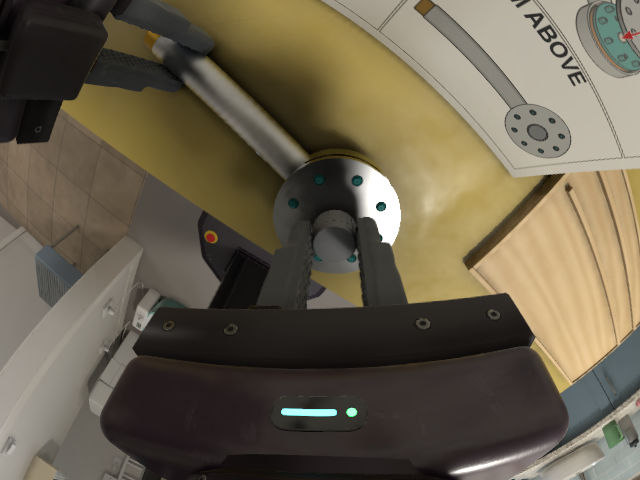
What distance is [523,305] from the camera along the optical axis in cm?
23.8

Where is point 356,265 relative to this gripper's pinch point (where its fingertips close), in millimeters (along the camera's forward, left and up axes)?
(30, -16, -20)

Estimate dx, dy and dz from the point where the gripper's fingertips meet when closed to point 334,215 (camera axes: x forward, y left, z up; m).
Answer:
(-0.009, 0.000, 0.010)

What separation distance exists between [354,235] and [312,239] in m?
0.022

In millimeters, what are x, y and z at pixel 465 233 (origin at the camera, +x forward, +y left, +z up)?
(212, -118, 5)

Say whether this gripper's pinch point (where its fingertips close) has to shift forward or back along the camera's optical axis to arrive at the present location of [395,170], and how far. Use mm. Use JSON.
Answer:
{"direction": "forward", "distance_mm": 29}

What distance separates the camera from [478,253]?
0.216m

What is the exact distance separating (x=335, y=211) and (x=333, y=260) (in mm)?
27

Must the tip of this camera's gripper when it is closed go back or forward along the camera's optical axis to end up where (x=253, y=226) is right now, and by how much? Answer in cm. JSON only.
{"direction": "forward", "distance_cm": 5.6}

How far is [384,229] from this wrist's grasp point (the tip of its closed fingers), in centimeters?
3.6

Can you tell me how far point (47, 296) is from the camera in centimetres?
106.8

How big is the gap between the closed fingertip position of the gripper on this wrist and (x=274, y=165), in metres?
0.058

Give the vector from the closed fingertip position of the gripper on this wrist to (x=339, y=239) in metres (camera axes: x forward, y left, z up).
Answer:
(-0.013, -0.002, -0.003)

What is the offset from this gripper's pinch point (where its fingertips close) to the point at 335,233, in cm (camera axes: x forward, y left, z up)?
(-1.5, 0.0, 0.0)

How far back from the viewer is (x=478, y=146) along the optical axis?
17.8 centimetres

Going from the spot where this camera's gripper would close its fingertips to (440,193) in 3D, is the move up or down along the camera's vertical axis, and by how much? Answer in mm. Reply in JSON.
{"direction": "up", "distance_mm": 31}

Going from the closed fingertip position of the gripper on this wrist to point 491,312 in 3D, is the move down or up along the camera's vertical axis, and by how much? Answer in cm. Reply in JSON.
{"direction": "down", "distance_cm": 2.3}

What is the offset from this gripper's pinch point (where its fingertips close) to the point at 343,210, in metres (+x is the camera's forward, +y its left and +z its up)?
(0.010, -0.006, 0.015)

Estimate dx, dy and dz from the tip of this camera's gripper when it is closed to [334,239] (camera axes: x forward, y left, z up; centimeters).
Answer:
(-1.3, 0.1, -0.3)

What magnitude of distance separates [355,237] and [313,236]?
0.073 feet
